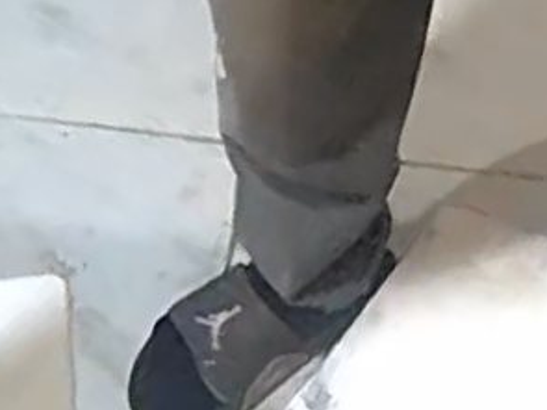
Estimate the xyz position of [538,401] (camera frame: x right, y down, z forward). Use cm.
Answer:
(7.7, 5.7, 34.2)

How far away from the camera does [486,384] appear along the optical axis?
349 millimetres

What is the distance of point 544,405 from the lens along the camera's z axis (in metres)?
0.341

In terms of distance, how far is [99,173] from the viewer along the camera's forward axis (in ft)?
3.690

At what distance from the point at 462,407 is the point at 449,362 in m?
0.016

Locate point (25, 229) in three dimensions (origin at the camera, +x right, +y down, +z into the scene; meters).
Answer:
(-0.235, 0.023, 1.087)

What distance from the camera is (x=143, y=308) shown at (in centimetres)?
101.9

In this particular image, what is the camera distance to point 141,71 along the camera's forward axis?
1.180m

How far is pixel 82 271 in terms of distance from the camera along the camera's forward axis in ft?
3.461

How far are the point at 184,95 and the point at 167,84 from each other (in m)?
0.023

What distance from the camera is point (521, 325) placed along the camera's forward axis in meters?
0.359

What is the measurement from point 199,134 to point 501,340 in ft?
2.640

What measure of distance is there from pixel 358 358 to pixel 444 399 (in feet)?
0.097

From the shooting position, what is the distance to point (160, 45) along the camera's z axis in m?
1.191

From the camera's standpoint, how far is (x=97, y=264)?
1062 millimetres

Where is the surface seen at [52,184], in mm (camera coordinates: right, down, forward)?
(-214, -20, 1117)

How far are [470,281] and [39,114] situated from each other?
0.850 meters

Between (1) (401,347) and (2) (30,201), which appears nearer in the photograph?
(1) (401,347)

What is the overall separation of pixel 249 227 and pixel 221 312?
0.084 m
